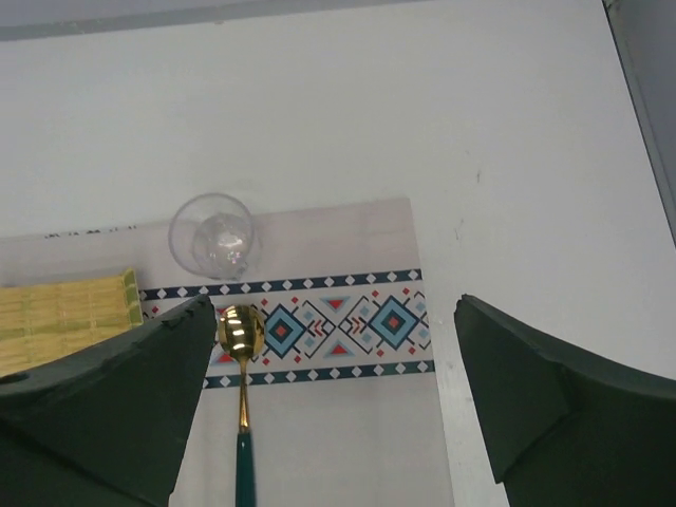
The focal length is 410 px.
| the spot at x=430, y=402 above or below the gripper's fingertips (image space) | Below. |
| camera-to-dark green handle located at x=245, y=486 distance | 32 centimeters. |
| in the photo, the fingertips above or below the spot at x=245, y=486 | Above. |
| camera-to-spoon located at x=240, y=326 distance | 33 centimeters. |
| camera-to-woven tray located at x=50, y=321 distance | 34 centimeters. |
